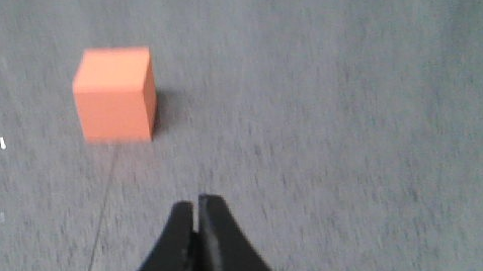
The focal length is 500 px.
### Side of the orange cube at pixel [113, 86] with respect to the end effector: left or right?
left

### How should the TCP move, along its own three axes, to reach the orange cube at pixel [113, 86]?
left by 7.0 centimeters / down by 6.6 centimeters / forward by 30.0 centimeters

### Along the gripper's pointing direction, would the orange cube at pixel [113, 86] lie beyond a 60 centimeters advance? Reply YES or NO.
NO

